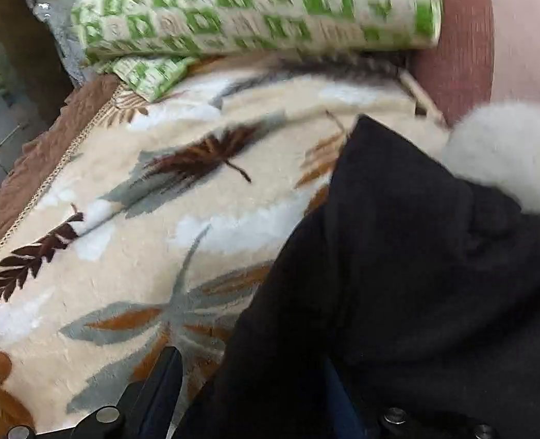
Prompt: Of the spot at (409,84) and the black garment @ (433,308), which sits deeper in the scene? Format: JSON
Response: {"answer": "spot at (409,84)"}

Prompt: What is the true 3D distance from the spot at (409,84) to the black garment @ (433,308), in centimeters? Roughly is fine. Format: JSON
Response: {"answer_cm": 32}

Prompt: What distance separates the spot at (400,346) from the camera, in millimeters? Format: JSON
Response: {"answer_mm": 102}

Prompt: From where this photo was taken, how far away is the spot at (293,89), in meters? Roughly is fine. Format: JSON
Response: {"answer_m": 0.32}

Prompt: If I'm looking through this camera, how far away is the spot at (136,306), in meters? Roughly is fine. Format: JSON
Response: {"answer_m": 0.19}

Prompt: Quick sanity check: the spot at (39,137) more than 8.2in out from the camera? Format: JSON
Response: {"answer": true}

